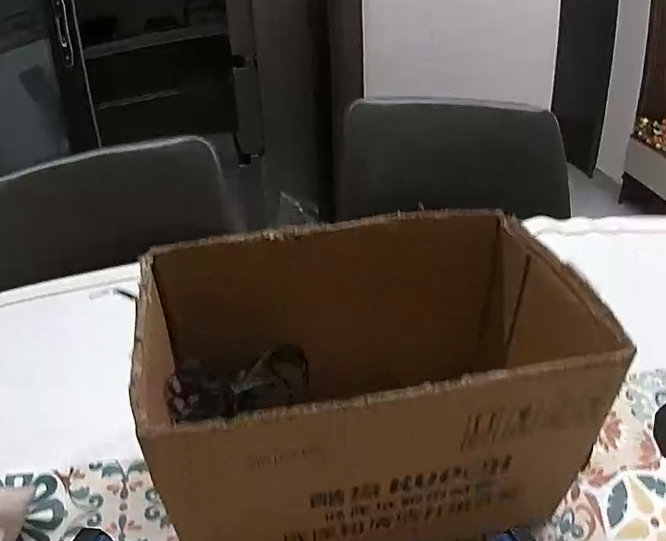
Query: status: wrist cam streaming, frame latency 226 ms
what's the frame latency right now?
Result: Frame latency is 226 ms.
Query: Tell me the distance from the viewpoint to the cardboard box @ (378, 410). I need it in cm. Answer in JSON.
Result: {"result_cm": 19.3}
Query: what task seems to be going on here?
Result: It looks like items are being put into or taken out of a box on the table, though the photo doesn't show which.
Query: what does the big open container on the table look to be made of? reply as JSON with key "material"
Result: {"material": "cardboard"}
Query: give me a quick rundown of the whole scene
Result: An open brown box with dark printing on its side sits on a table with a white surface and a colorful patterned covering along the near side. Something dark and tangled-looking lies inside it at the left. Two dark grey chairs stand on the far side of the table, with dark cabinetry and a pale panel behind them.
